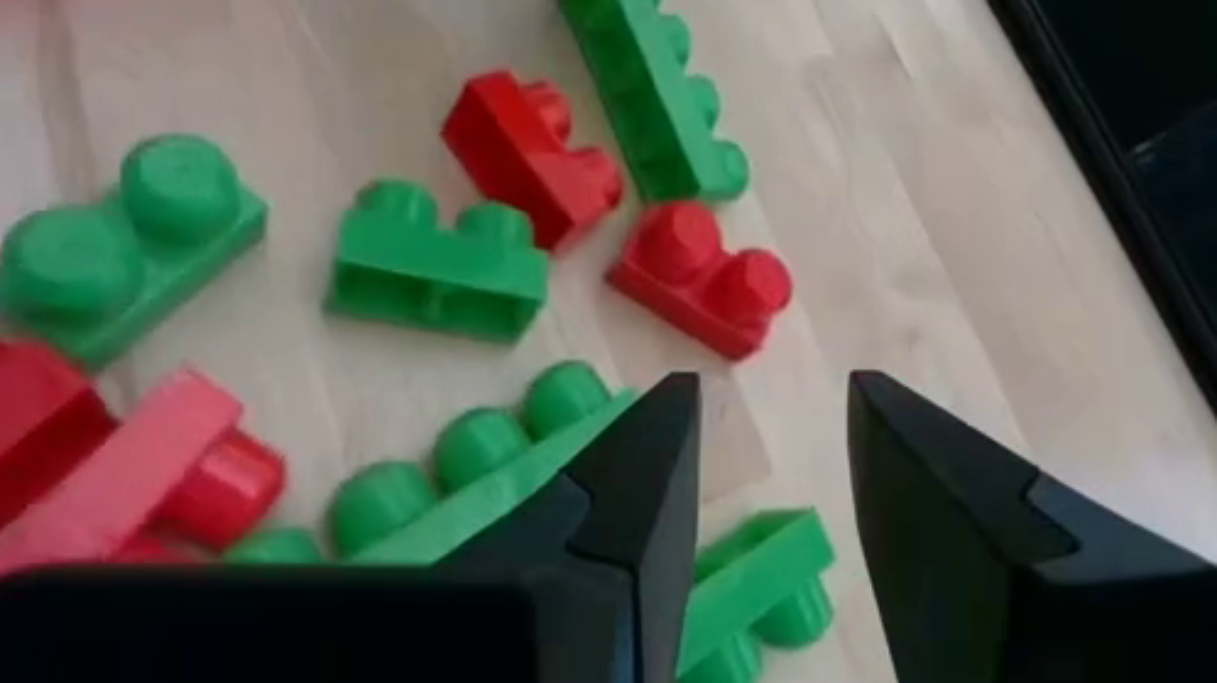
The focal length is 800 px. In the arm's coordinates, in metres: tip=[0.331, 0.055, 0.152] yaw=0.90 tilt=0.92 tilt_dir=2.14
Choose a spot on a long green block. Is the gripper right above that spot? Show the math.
Long green block: pixel (760, 598)
Where the gripper would land: (515, 559)
Offset right in the picture ≈ 0.071 m
Offset up in the picture ≈ -0.010 m
Picture right, in the arm's axes = (cos(yaw), sin(yaw)) = (cos(0.90), sin(0.90)) = (0.622, 0.783)
Picture up, in the arm's axes = (-sin(yaw), cos(yaw)) = (-0.783, 0.622)
Move = offset right · picture right + offset up · picture up = 0.071 · (0.622, 0.783) + (-0.010) · (-0.783, 0.622) = (0.052, 0.049) m
New position = tip + move = (0.331, 0.055) + (0.052, 0.049) = (0.383, 0.104) m
Length of the move = √(0.052² + 0.049²) = 0.071 m
Lined up (within 0.02 m)? 0.071 ≥ 0.02, so no
